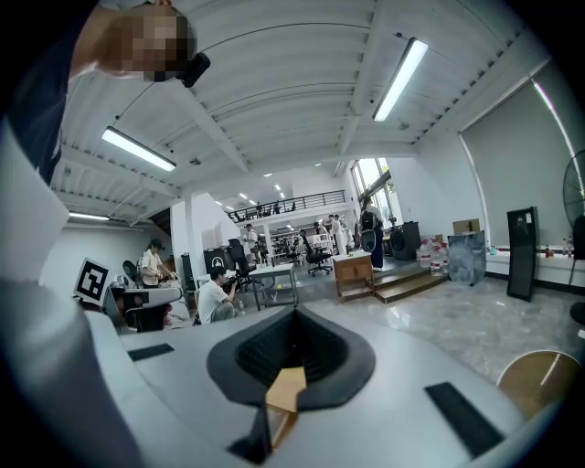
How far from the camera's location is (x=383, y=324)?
4.448ft

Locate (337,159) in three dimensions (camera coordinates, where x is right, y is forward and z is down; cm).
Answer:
(89.0, 255.0, -157.0)

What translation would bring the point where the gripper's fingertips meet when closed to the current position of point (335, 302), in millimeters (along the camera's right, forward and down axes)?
(754, 2182, 1133)

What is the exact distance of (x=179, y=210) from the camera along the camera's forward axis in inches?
124.63

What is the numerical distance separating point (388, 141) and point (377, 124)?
30.03 inches

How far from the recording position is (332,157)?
2478 mm

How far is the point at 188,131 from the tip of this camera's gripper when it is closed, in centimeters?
249.4

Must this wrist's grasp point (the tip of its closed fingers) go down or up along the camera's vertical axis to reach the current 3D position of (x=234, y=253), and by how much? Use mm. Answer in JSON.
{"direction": "down", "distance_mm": 326}

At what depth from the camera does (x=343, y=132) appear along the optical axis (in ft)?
6.657

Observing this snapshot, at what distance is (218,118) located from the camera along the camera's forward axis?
137.7cm

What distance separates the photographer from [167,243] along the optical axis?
160.28 inches

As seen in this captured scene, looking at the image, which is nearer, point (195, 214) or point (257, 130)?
point (257, 130)

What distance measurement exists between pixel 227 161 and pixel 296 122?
4.937 ft

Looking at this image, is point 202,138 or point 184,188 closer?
point 202,138

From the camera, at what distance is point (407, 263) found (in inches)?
98.66

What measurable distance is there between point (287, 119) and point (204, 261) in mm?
3293

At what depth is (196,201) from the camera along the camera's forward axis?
9.441 feet

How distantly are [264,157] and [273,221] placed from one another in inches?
129.96

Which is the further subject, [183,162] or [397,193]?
[397,193]

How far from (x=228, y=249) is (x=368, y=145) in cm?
374.7

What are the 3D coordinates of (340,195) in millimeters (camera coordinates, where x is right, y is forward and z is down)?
(2037, 5787, -1806)

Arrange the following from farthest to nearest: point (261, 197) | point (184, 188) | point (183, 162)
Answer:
point (261, 197) → point (184, 188) → point (183, 162)

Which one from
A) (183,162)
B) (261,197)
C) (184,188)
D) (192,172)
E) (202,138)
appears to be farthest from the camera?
(261,197)

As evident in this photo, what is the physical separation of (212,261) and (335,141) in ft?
11.474

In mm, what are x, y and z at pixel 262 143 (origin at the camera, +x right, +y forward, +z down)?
(-553, 2137, -1622)

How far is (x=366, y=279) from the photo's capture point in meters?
2.443

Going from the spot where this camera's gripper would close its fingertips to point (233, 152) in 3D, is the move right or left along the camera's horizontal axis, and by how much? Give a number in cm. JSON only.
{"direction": "left", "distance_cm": 98.3}
